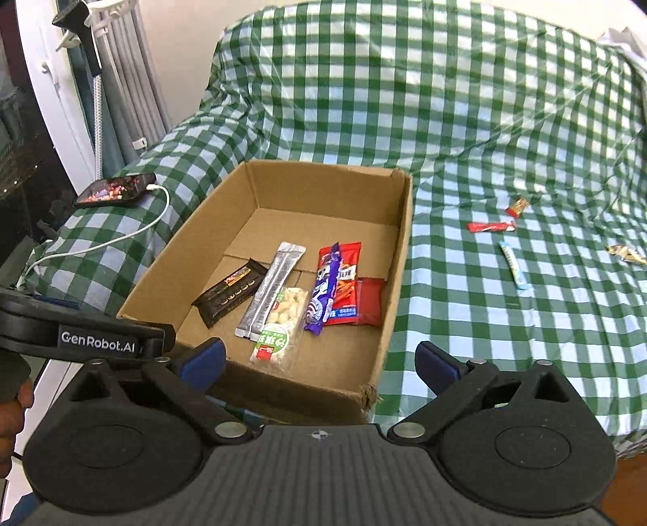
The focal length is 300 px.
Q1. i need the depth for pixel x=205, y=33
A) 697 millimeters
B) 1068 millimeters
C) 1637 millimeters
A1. A) 697 millimeters

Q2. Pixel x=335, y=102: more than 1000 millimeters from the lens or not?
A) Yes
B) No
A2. B) No

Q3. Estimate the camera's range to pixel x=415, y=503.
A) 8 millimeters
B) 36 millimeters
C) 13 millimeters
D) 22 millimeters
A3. B) 36 millimeters

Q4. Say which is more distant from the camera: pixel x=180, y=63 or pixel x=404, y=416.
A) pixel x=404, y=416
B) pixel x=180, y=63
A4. B) pixel x=180, y=63

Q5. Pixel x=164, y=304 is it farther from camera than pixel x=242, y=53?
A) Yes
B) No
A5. B) No

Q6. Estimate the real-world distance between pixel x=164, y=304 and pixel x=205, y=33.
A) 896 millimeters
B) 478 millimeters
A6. A) 896 millimeters

